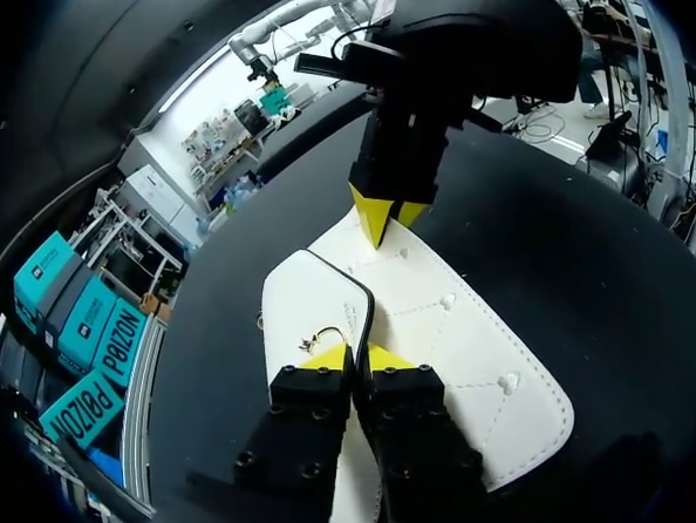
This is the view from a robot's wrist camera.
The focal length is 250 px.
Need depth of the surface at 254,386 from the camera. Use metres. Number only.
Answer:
0.196
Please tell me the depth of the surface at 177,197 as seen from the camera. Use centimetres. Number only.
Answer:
378.3
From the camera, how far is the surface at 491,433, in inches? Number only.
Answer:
3.1
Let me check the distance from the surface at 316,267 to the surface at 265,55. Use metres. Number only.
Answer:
1.359
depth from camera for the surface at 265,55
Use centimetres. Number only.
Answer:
90.3
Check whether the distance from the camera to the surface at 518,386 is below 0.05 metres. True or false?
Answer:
False.
